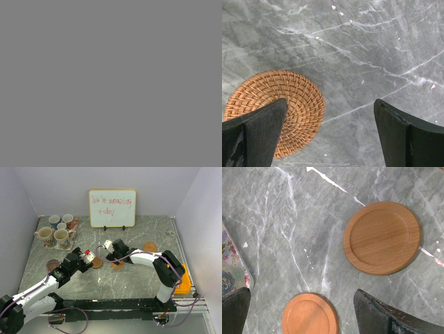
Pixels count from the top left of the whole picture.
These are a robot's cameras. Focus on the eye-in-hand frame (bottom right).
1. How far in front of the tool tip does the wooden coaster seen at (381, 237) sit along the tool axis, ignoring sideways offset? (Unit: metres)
0.089 metres
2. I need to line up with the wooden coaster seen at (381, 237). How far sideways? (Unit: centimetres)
Right: 9.4 centimetres
